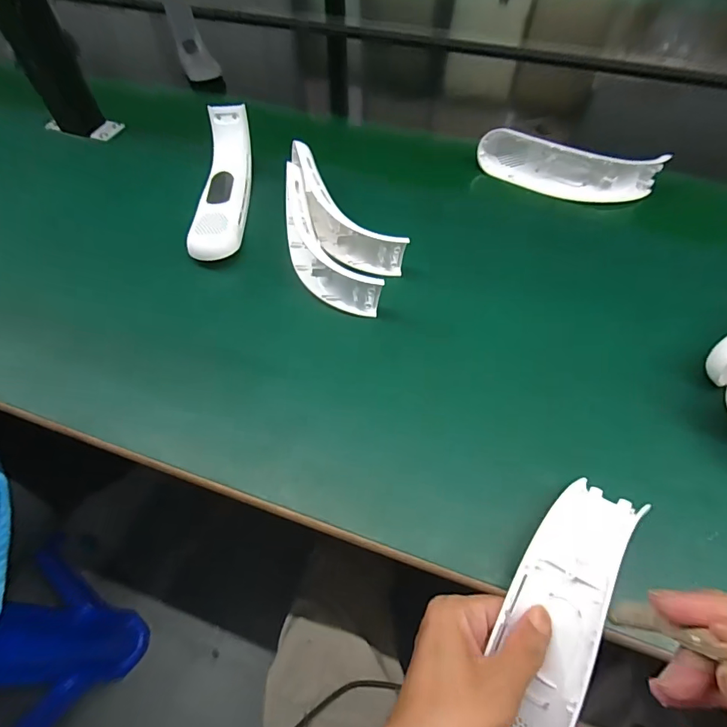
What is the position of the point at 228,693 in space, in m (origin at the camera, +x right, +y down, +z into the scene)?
(-0.265, 0.646, 0.852)

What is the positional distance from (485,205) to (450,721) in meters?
0.483

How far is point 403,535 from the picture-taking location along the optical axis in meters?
0.290

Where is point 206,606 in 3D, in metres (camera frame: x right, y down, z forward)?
(-0.325, 0.505, 0.901)

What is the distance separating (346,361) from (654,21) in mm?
1792

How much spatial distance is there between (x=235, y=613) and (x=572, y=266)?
904 millimetres

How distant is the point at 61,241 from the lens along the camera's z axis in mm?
450

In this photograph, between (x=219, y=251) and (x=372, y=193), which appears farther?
(x=372, y=193)

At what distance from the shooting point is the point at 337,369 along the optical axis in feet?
1.187

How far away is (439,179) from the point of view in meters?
0.588

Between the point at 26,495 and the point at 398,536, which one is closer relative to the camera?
the point at 398,536

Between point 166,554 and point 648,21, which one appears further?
point 648,21

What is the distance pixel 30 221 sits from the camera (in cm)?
46.3

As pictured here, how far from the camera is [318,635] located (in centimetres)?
50.8

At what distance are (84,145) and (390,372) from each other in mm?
512

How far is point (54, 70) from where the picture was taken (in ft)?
1.662

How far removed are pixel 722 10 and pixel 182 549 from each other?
6.940 feet

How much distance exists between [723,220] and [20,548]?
925mm

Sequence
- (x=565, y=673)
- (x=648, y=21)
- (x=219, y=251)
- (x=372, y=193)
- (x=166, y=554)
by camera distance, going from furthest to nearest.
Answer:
(x=648, y=21) > (x=166, y=554) > (x=372, y=193) > (x=219, y=251) > (x=565, y=673)

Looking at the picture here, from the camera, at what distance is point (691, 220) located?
1.646ft

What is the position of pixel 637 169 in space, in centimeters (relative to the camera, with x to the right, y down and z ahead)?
(30.0, -21.3, 47.6)

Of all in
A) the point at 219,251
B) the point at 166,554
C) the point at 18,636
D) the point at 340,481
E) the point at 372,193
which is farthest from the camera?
the point at 166,554

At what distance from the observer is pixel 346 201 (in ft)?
1.550
